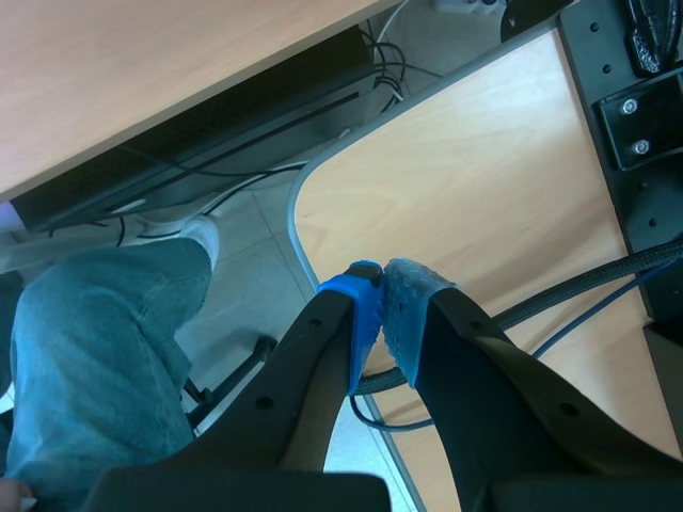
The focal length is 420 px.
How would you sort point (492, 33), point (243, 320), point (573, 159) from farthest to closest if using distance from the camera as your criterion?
point (243, 320), point (492, 33), point (573, 159)

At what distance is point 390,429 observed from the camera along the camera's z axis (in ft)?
1.17

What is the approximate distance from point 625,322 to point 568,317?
0.155ft

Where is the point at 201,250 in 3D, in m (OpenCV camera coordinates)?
(-0.330, -0.033, 0.964)

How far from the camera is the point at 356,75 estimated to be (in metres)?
0.47

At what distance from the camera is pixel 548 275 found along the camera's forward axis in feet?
1.09

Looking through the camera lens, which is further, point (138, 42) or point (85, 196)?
point (85, 196)

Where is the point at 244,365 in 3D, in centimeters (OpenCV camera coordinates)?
(-25.6, 25.9, 107.4)

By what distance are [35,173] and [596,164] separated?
444 mm

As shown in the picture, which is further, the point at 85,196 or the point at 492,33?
the point at 492,33

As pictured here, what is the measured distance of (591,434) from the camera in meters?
0.06

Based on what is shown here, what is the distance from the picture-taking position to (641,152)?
294 mm

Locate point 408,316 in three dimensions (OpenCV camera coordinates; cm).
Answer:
(1.7, 1.4, 11.6)

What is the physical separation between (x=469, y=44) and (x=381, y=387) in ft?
2.98

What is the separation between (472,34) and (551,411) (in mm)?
1075

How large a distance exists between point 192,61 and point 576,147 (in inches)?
11.75

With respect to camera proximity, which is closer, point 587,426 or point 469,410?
point 587,426

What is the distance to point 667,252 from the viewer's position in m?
0.29

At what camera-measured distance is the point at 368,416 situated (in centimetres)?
36.2

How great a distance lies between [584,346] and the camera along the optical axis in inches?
13.57

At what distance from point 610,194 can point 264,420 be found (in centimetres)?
34.1

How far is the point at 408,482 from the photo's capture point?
37.3 centimetres

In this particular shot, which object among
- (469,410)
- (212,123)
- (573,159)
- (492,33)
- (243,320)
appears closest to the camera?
(469,410)
